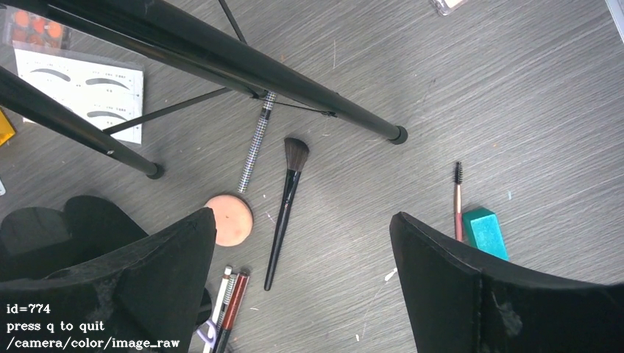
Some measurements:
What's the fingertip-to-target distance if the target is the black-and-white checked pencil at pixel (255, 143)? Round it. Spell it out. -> Twenty centimetres
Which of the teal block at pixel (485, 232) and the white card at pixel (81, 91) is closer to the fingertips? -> The teal block
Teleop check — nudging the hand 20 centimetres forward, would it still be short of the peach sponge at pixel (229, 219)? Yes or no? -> No
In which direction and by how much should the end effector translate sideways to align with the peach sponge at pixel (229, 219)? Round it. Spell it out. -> Eight centimetres left
